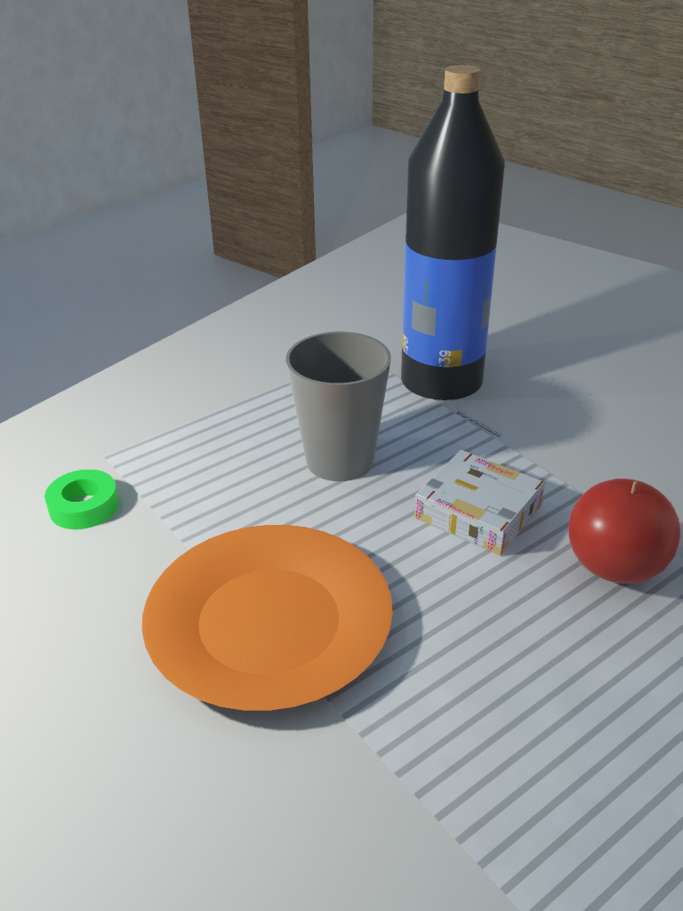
Need the closer of the box at pixel <479, 501> and the spot at pixel <49, 411> to the camera. The box at pixel <479, 501>
Need the closer of the cup at pixel <341, 407> and the spot at pixel <242, 660> to the camera. The spot at pixel <242, 660>
Need the closer of the bottle at pixel <451, 244> and the spot at pixel <289, 642> to the camera. The spot at pixel <289, 642>
Is the spot at pixel <514, 452> at a shallower depth than the spot at pixel <202, 582>? Answer yes or no. No
For this image, determine the depth of the spot at pixel <103, 494>. About 751 mm
Depth estimate for the spot at pixel <325, 416>, please. About 739 mm
